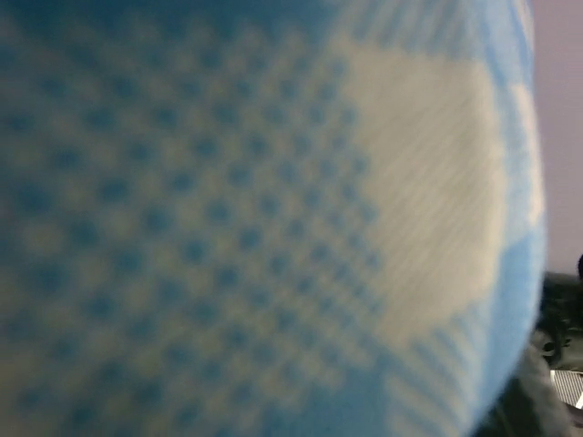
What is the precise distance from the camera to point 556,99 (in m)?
0.457

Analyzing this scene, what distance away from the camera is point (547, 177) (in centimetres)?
49.5

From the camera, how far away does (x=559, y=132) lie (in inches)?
18.50
